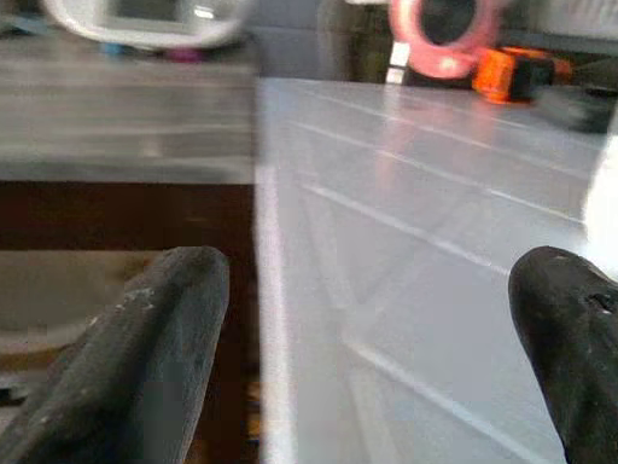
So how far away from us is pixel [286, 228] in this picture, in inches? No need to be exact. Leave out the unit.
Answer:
11
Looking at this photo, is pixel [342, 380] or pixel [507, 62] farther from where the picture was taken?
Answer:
pixel [507, 62]
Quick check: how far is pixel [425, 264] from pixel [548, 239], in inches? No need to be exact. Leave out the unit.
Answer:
4
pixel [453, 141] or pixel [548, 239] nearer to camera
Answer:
pixel [548, 239]
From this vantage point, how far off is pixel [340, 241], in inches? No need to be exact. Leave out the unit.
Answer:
11
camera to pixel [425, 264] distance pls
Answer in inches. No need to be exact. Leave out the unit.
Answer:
10
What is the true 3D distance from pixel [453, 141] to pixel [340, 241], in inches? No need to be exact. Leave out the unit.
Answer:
10
